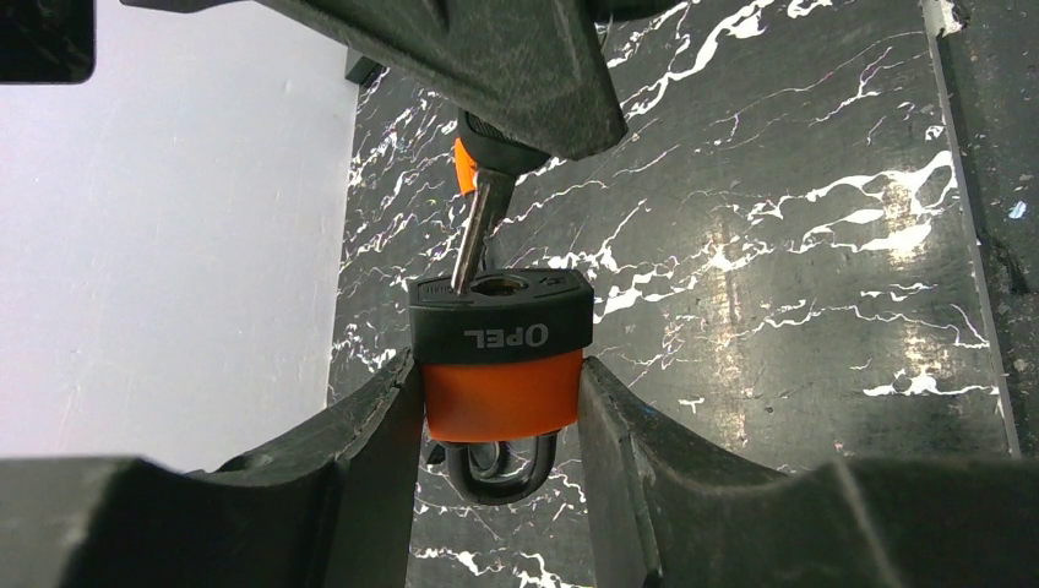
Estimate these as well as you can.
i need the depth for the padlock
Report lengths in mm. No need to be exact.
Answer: The depth is 123 millimeters.
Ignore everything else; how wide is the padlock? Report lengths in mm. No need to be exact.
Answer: Probably around 41 millimeters.
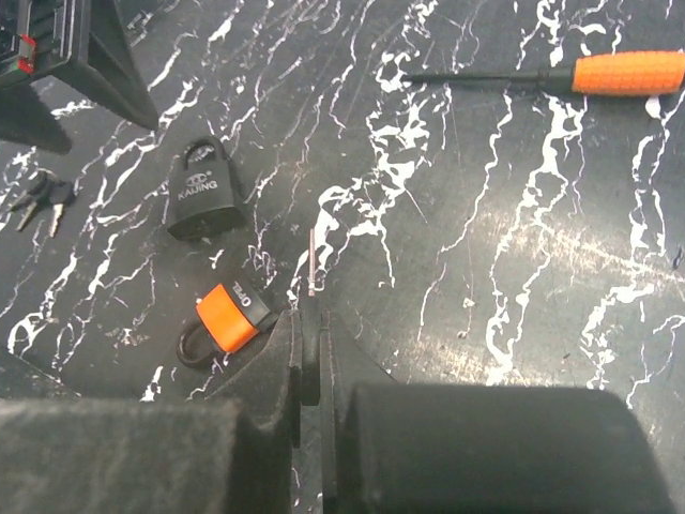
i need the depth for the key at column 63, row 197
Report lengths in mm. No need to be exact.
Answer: The depth is 411 millimeters.
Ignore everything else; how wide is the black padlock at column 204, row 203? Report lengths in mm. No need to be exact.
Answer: Probably around 52 millimeters.
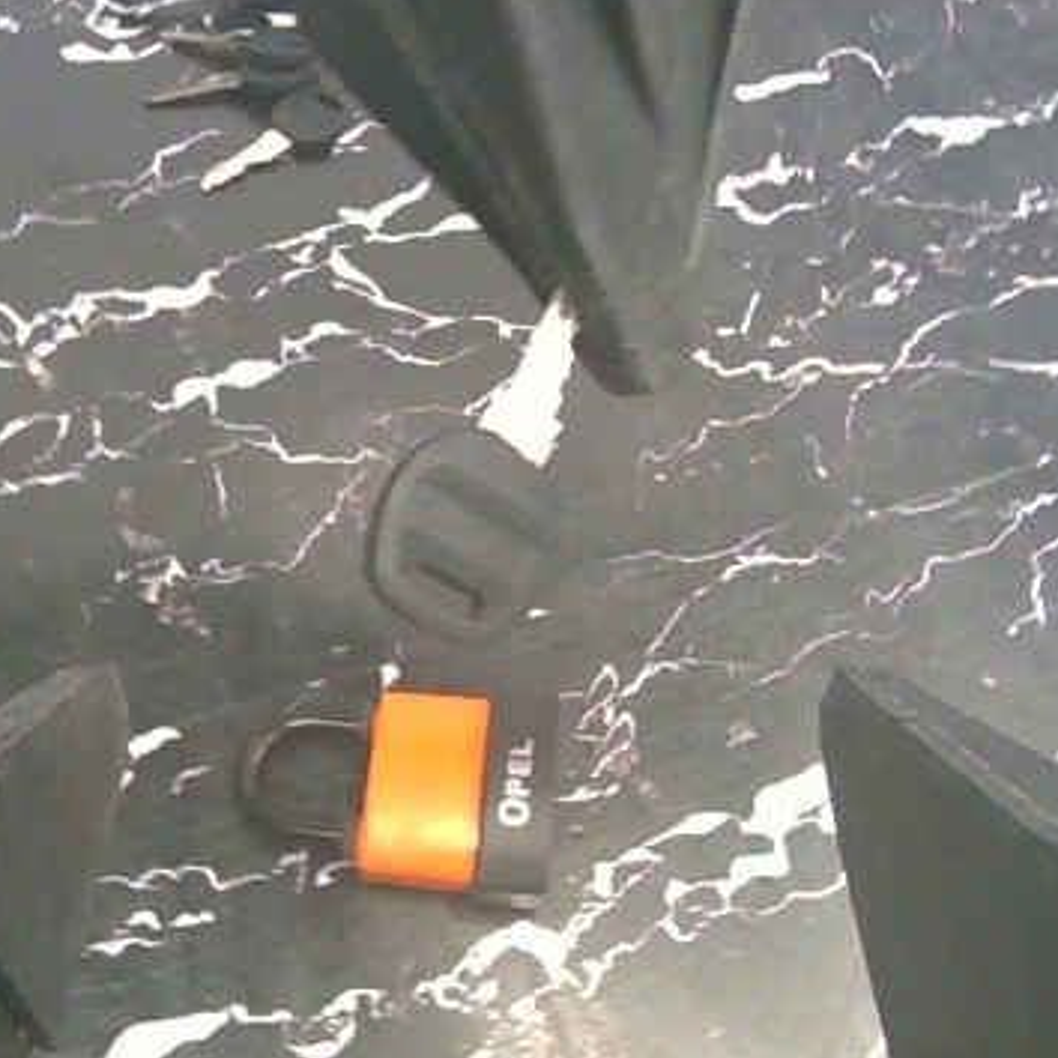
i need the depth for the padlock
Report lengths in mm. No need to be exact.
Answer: The depth is 278 millimeters.
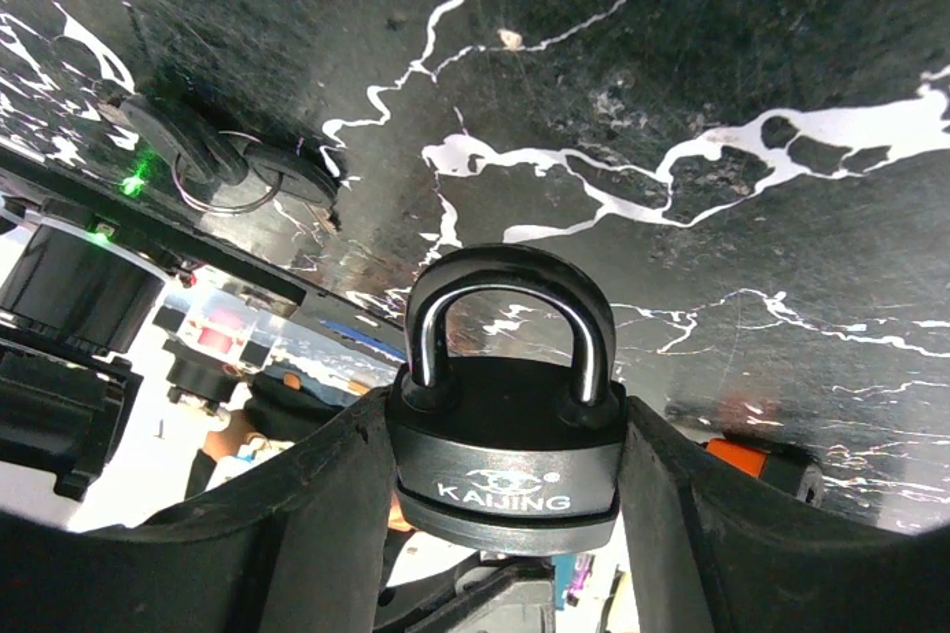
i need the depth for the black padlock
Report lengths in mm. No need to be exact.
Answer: The depth is 130 millimeters.
